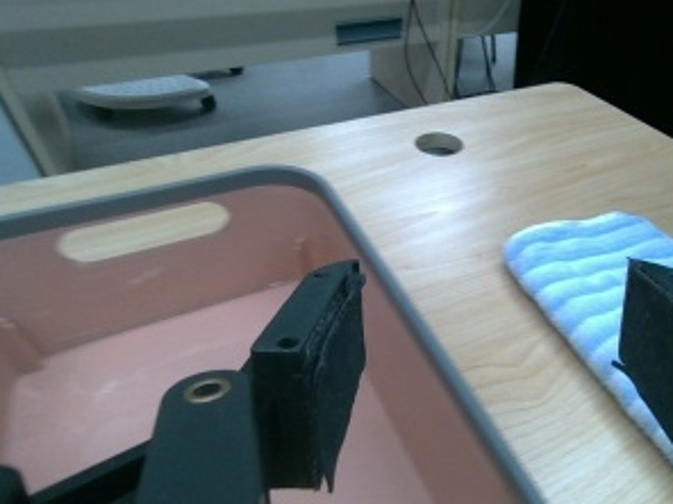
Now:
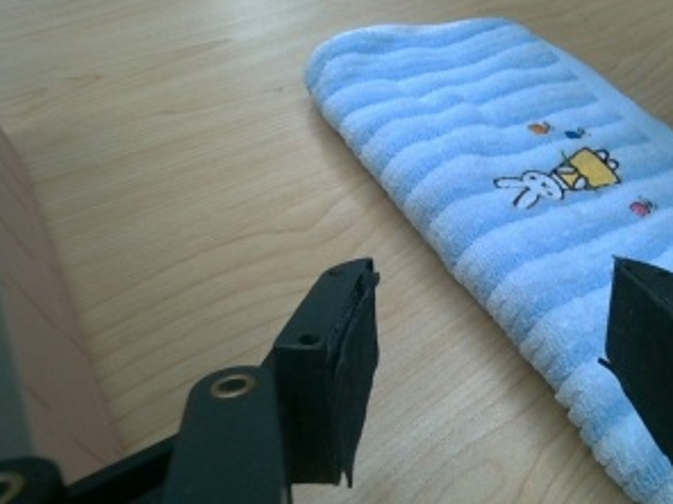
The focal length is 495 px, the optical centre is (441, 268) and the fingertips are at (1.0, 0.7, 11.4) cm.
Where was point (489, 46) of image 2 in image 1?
[629, 238]
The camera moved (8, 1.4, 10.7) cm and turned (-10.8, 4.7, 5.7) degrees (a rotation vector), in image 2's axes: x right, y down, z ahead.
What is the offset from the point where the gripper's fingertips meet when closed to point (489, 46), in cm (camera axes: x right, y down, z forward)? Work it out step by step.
Same point in image 1: (629, 238)
Lens distortion: small
Without the rotation = (629, 238) rotated by (10.8, -4.7, -5.7) degrees = (581, 127)
Shift in x = 581 − 489 = 92 px
Pixels from centre = 581 − 441 = 140 px
Depth = (focal length × move right − pixels from centre × move ahead) / shift = (495 × 8 − 140 × 10.7) / 92 = (3960 − 1498) / 92 = 2462 / 92 = 26.8 cm
Right of the camera = (x − centre x) × depth / focal length = (489 − 441) × 26.8 / 495 = 2.6 cm
Down from the camera = (y − centre y) × depth / focal length = (46 − 268) × 26.8 / 495 = -12.0 cm
Offset = (right, down, depth) − fingertips = (2.6, -12.0, 26.8) − (1.0, 0.7, 11.4) = (1.6, -12.7, 15.4) cm
Between the fingers? no
